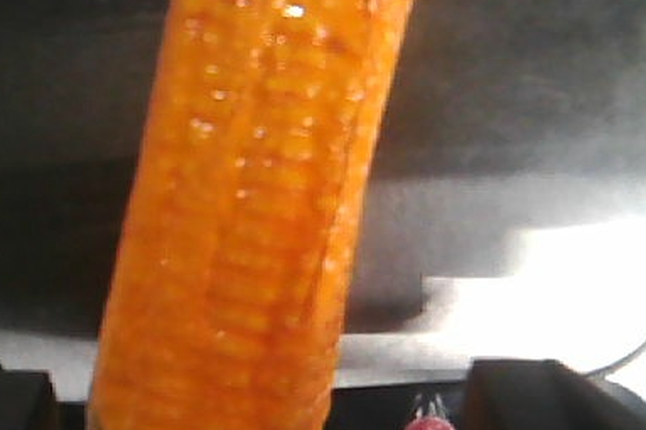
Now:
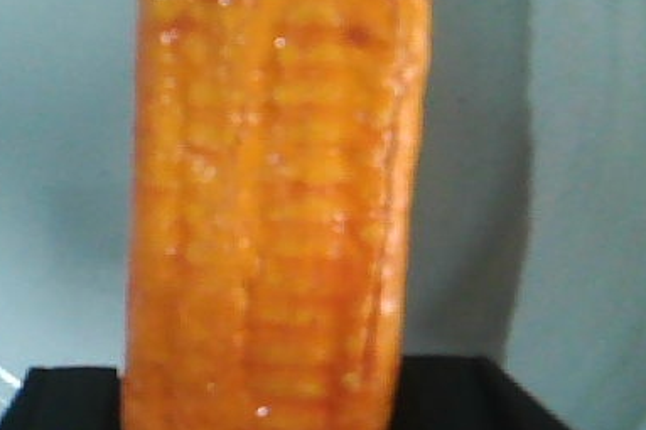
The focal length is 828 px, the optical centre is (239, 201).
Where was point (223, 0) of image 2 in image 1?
moved
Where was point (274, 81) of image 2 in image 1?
moved
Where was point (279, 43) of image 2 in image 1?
moved
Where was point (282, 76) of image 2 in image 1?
moved
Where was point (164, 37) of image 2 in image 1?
moved
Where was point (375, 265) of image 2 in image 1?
moved
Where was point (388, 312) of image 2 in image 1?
moved
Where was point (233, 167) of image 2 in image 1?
moved
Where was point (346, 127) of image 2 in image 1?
moved
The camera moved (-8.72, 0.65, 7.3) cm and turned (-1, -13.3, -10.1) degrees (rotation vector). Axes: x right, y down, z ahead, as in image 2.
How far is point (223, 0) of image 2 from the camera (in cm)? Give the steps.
Match in image 1: it moved, so can't triangulate
Estimated depth ≈ 8.8 cm
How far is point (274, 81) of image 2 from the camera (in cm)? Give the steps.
Match in image 1: it moved, so can't triangulate
Estimated depth ≈ 8.8 cm
